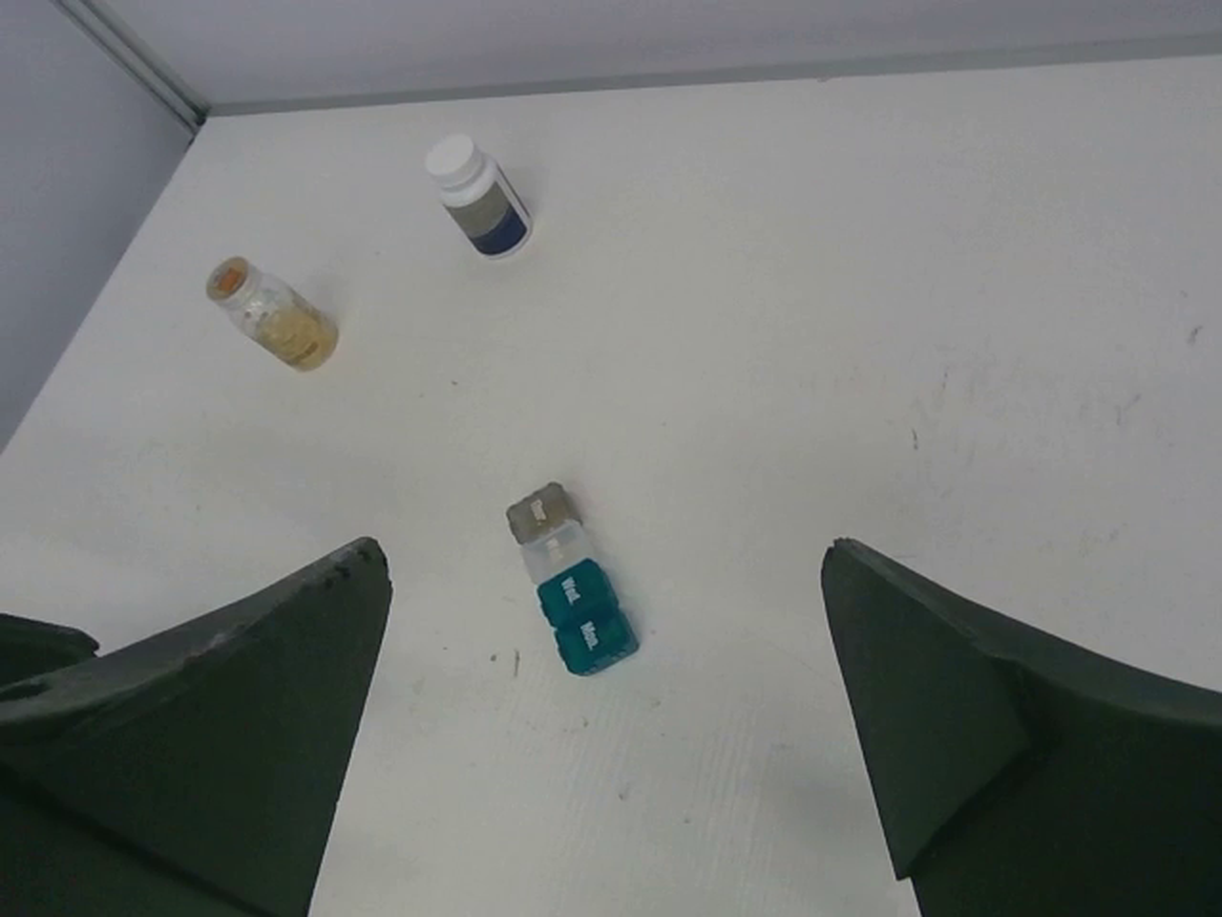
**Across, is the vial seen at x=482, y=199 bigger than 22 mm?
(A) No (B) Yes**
B

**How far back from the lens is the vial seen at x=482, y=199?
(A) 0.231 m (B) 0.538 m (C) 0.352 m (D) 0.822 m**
B

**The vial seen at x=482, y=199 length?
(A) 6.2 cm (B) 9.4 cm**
B

